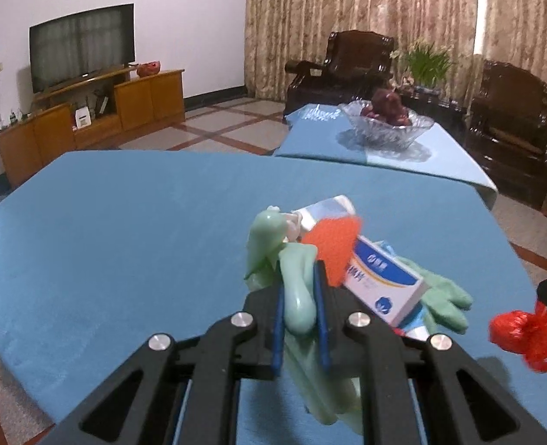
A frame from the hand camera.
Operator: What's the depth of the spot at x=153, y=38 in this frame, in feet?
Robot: Around 7.4 feet.
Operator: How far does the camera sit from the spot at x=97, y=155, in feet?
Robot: Around 2.2 feet.
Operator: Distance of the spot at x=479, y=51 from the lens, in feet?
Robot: Around 5.0 feet.
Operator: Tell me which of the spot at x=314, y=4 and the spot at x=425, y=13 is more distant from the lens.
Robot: The spot at x=314, y=4.
